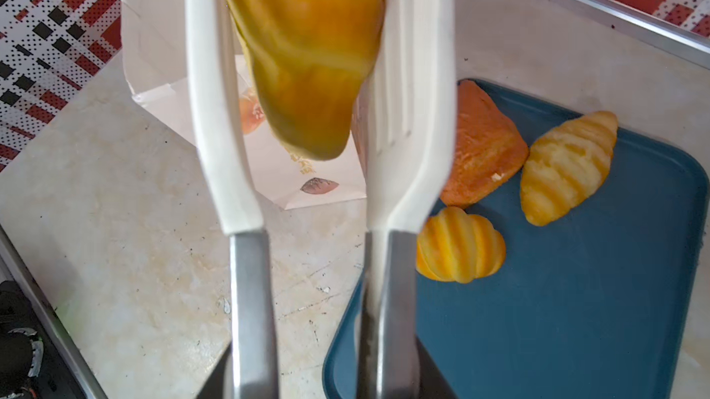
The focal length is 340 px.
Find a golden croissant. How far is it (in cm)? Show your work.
Pixel: (567, 167)
Endpoints: (520, 200), (617, 127)
Apparent size = √((617 - 520)² + (200 - 127)²) = 121 px
Real size ≈ 11.9 cm
Distance from the camera = focal length · real size / apparent size = 340 · 11.9 / 121 = 33.4 cm
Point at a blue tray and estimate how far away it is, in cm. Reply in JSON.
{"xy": [557, 350], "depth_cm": 31.4}
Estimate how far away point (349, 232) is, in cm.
39.4
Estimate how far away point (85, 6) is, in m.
0.553
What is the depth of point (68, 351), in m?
0.403
